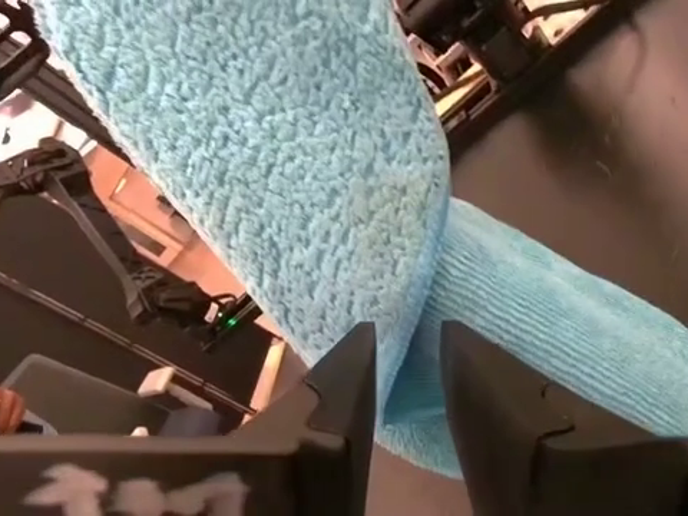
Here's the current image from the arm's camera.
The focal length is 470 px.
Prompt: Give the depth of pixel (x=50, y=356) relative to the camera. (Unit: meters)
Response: 2.095 meters

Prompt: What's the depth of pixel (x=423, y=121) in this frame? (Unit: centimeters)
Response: 11.3 centimeters

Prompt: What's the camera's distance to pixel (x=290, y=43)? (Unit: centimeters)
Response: 11.7 centimeters

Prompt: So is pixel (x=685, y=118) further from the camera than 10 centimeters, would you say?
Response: yes

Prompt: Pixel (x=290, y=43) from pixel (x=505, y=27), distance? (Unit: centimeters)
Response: 38.1 centimeters

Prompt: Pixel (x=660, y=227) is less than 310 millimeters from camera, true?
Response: yes

